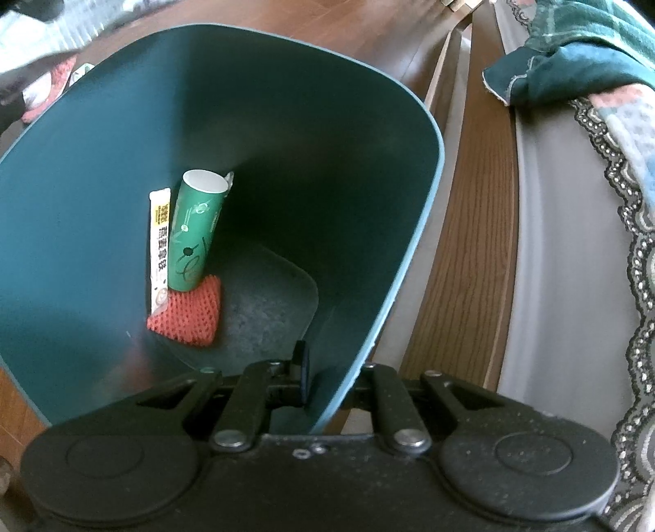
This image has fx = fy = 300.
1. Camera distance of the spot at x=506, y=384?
The depth at the spot at x=506, y=384 is 17.3 centimeters.
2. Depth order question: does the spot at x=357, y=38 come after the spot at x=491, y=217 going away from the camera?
yes
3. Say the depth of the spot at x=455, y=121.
From the viewpoint of this photo, the spot at x=455, y=121 is 57.5 centimeters away.
